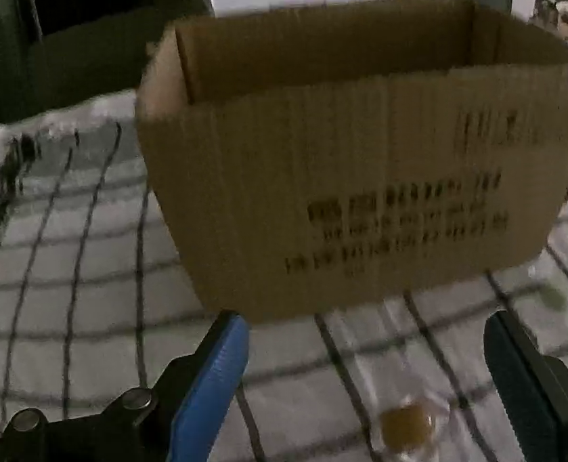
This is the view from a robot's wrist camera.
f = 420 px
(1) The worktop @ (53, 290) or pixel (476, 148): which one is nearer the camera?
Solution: Pixel (476, 148)
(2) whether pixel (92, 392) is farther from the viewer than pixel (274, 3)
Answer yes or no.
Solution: No
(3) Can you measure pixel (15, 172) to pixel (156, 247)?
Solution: 284 mm
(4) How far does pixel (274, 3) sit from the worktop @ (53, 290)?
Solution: 1181 mm
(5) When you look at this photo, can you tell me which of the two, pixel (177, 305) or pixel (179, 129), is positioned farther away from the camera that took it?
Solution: Pixel (177, 305)
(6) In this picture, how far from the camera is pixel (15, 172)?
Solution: 449 mm
